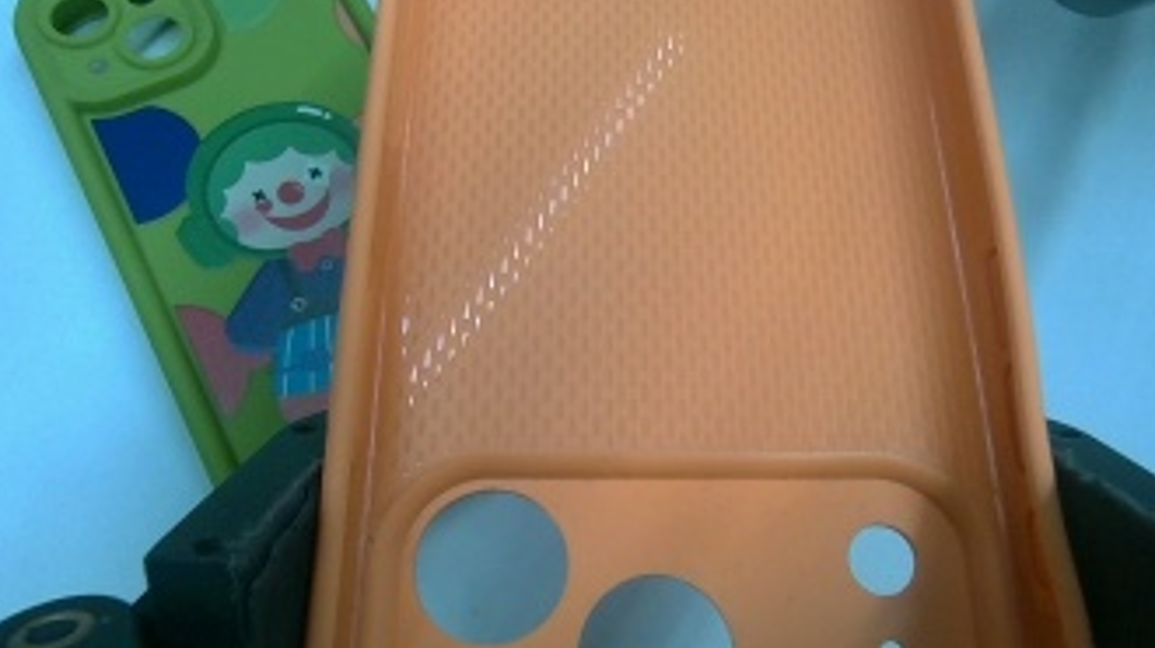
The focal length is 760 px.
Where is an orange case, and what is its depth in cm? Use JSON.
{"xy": [691, 345], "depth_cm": 8.3}
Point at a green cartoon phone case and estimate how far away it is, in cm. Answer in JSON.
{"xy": [201, 75], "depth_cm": 17.3}
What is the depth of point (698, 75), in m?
0.095
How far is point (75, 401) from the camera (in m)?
0.161
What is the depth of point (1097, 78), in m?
0.208
